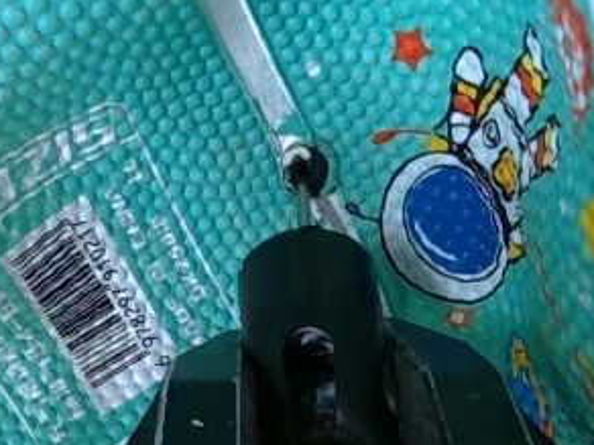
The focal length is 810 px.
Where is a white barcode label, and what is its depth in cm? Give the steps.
Location: (70, 271)
Opposite edges: (41, 226), (144, 389)
Apparent size = √((144 − 41)² + (389 − 226)²) = 193 px
Real size ≈ 2.7 cm
Depth = focal length × real size ÷ apparent size = 810 × 2.7 ÷ 193 = 11.3 cm
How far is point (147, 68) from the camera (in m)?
0.103
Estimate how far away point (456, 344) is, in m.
0.086
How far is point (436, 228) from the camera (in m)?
0.113
